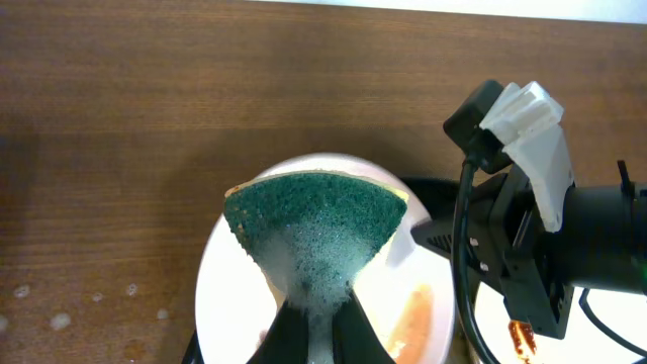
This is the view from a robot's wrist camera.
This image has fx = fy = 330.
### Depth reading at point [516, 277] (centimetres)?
approx. 17.2 centimeters

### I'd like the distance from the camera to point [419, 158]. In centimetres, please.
approx. 31.0 centimeters

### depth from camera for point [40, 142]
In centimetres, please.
approx. 25.2 centimeters

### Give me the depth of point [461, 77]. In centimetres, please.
approx. 35.3 centimeters

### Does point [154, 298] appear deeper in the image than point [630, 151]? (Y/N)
N

